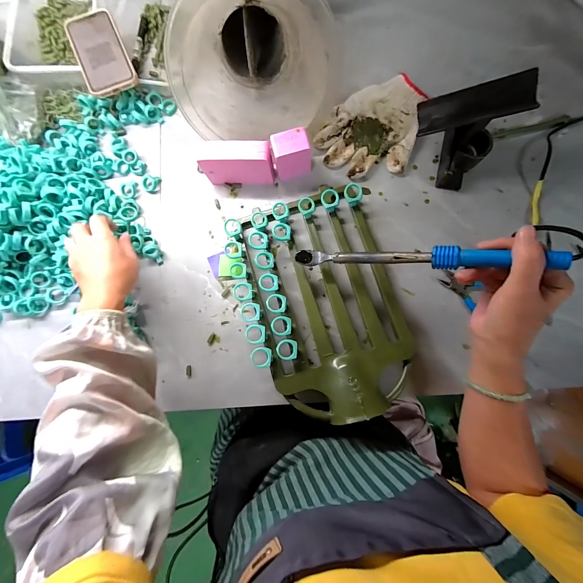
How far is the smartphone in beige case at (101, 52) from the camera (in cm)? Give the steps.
Edge pixels: (85, 13), (117, 93)
True span ~ 14.2 cm
Span in pixels = sqrt((117 - 85)**2 + (93 - 13)**2) = 86 px
Focal length ~ 280 px
Distance = focal length * true span / span in pixels = 280 * 14.2 / 86 = 46.2 cm
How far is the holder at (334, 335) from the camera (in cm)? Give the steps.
Edge pixels: (293, 201), (361, 421)
True span ~ 32.6 cm
Span in pixels = sqrt((361 - 293)**2 + (421 - 201)**2) = 230 px
Distance = focal length * true span / span in pixels = 280 * 32.6 / 230 = 39.7 cm
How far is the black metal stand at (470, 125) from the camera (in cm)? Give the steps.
Edge pixels: (417, 136), (537, 101)
True span ~ 17.8 cm
Span in pixels = sqrt((537 - 417)**2 + (136 - 101)**2) = 125 px
Distance = focal length * true span / span in pixels = 280 * 17.8 / 125 = 39.9 cm
